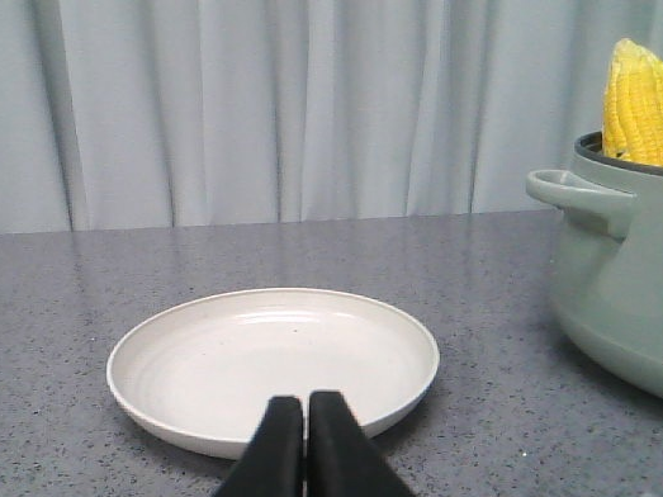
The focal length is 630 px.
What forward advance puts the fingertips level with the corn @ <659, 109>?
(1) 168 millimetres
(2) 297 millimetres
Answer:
2
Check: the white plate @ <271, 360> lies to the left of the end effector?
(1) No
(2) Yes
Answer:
2
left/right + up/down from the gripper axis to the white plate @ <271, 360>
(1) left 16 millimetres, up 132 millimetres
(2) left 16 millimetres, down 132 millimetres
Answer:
2
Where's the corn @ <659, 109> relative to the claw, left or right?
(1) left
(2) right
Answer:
2
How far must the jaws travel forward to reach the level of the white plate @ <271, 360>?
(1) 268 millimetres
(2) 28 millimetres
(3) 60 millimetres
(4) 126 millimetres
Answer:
1
